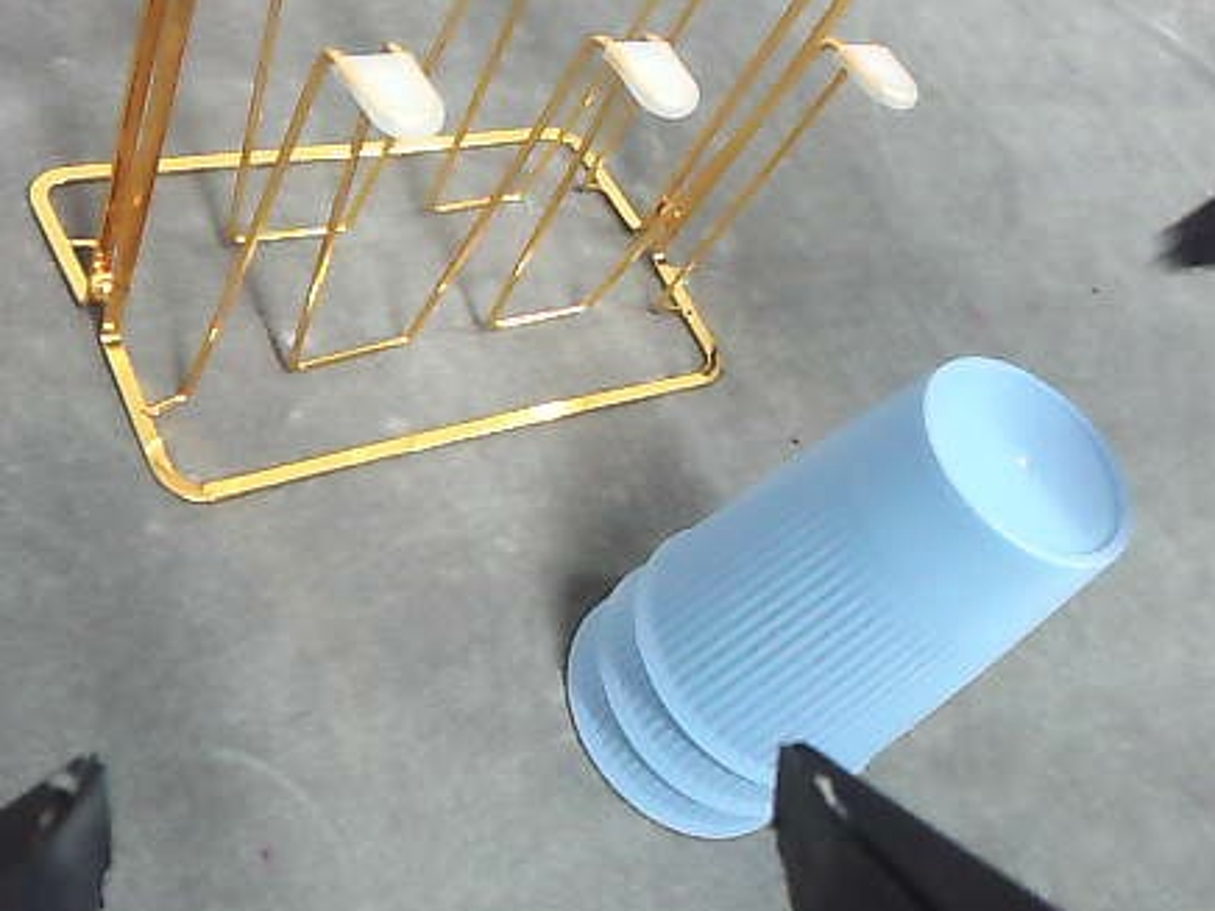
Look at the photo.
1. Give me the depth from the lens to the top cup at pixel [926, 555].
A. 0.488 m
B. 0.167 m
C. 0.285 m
C. 0.285 m
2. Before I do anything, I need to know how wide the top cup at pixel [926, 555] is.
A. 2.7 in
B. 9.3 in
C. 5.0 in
A. 2.7 in
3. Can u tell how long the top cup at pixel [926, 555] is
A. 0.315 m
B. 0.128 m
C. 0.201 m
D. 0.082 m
B. 0.128 m
